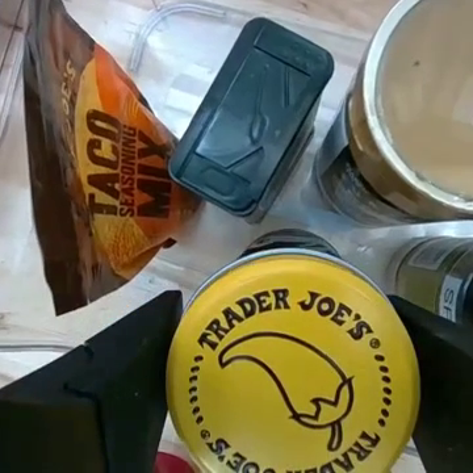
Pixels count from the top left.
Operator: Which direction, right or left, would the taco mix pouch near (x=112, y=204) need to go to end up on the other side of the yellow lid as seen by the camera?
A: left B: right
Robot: B
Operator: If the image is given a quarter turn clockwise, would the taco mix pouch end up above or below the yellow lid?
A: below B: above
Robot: B
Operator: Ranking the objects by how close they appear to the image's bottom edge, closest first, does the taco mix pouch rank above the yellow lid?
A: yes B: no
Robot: B
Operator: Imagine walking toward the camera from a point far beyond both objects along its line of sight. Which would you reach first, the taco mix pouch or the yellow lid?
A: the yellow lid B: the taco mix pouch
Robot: B
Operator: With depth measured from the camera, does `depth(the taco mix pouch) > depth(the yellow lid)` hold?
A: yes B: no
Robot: A
